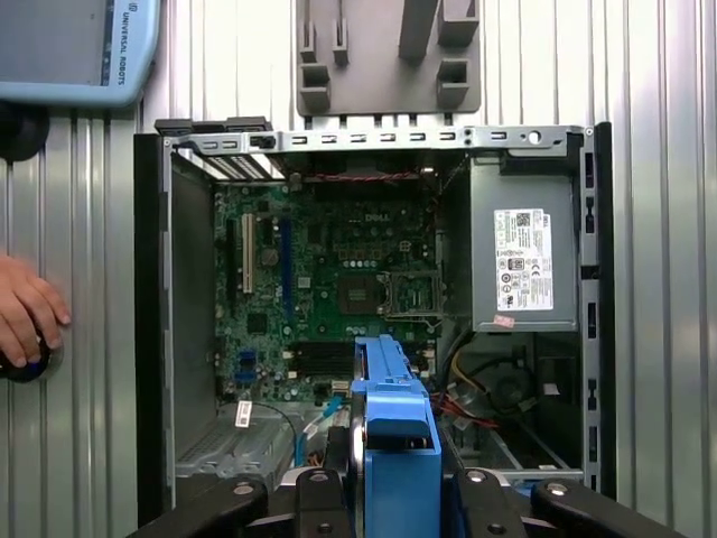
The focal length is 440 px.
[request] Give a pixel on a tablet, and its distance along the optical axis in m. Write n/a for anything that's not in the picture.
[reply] (67,46), 0.486m
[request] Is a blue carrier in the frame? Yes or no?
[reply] Yes
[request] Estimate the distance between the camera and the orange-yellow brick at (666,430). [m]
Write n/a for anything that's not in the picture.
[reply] n/a
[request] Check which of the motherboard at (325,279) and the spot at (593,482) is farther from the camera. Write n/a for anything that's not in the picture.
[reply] The motherboard at (325,279)
